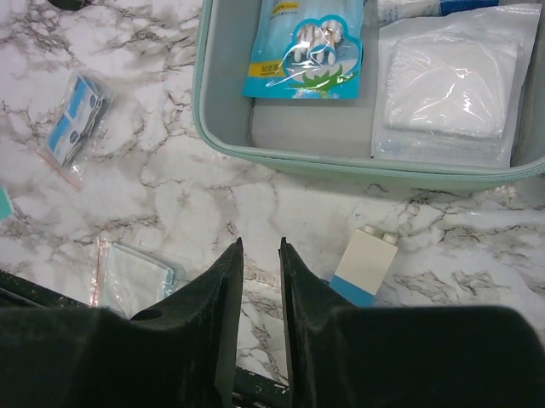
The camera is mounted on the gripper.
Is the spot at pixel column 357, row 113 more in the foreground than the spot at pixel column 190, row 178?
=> yes
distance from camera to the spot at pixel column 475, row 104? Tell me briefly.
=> Around 21.9 cm.
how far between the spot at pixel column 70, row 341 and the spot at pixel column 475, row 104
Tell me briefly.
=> About 25.3 cm.
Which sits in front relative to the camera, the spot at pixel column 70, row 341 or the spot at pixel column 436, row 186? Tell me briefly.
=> That's the spot at pixel column 70, row 341.
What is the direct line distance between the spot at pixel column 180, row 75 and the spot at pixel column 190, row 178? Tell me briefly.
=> Roughly 10.7 cm in a straight line.
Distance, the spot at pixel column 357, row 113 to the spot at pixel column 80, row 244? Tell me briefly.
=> Roughly 33.5 cm.
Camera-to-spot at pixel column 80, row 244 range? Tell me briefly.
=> Looks like 38.3 cm.
